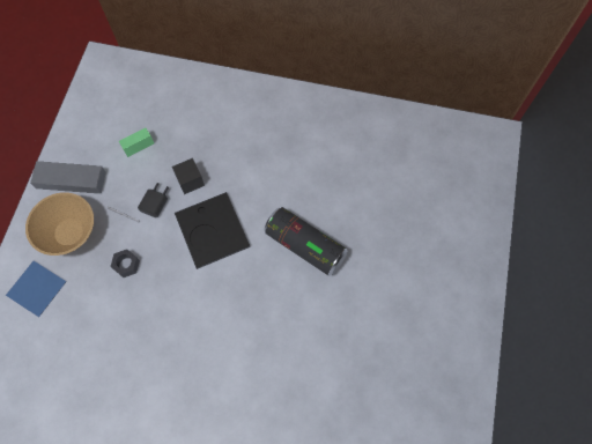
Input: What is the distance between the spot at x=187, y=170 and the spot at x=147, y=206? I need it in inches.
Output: 3.6 inches.
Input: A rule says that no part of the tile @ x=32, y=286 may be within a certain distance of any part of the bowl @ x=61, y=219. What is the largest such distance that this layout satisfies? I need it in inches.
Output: 1.4 inches.
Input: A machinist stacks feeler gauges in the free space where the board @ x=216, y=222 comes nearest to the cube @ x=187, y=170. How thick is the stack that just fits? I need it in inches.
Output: 1.1 inches.
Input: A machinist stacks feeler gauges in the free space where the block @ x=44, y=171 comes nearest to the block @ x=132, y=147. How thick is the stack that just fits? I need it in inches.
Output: 1.8 inches.
